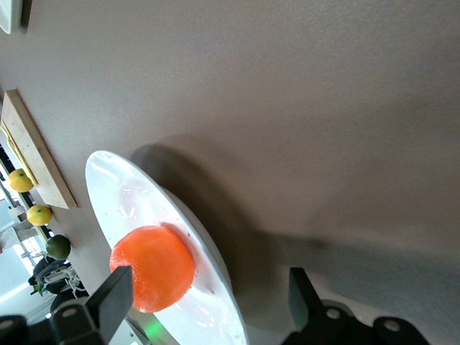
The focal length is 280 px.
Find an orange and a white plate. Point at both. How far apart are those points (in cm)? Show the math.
Orange: pixel (160, 260), depth ≈ 22.7 cm
White plate: pixel (128, 200), depth ≈ 28.6 cm
Gap in the image plane ≈ 6.5 cm
Depth gap = 28.6 − 22.7 = 5.9 cm
Straight-line distance = √(gap in the image plane² + depth gap²) = √(6.5² + 5.9²) = 8.8 cm
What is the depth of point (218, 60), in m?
0.142
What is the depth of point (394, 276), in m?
0.124
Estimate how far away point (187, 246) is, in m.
0.245
